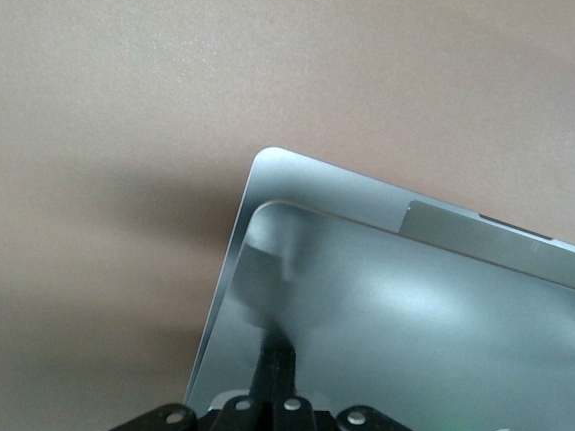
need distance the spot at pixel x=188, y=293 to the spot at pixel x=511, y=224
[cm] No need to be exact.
19 cm

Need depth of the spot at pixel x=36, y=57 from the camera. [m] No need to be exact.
Roughly 0.17 m.

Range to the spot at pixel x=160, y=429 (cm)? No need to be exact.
Roughly 10 cm.

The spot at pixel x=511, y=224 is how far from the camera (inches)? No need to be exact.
I'd estimate 9 in.

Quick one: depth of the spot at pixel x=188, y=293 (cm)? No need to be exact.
I'd say 20 cm.

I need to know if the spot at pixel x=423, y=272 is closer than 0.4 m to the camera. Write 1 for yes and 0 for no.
1

